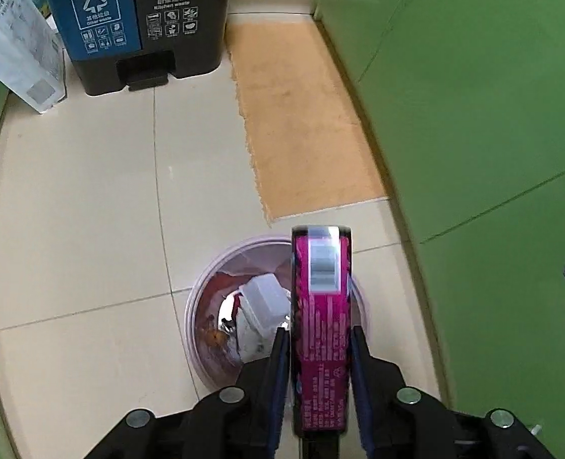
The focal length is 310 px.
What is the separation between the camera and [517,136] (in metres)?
0.30

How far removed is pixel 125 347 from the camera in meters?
0.47

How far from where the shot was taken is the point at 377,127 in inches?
24.85

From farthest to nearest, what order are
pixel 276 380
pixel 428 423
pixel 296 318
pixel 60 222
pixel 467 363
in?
pixel 60 222 > pixel 467 363 > pixel 296 318 > pixel 276 380 > pixel 428 423

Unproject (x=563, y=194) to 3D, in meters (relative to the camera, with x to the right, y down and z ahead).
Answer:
(0.316, -0.051, 0.245)

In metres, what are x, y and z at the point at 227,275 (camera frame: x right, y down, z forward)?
(-0.073, 0.059, 0.401)

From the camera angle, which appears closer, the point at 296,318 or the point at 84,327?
the point at 296,318

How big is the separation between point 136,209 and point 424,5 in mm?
633

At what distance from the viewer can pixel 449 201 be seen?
17.93 inches

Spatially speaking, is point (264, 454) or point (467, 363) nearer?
point (264, 454)

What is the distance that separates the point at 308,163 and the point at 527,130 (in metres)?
0.44

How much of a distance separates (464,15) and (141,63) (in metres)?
0.64

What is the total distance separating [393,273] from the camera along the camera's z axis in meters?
0.60

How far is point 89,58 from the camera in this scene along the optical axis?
0.50 m

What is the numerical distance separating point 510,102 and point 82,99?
858 mm

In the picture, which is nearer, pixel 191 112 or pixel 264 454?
pixel 264 454

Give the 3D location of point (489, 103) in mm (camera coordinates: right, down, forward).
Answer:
(273, -183, 330)

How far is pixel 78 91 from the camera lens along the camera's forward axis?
0.61 meters

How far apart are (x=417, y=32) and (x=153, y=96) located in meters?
0.57

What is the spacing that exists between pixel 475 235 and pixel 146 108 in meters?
0.70

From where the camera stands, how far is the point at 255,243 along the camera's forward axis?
35.5 cm

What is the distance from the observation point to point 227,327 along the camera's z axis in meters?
0.47

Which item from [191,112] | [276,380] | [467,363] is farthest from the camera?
[191,112]
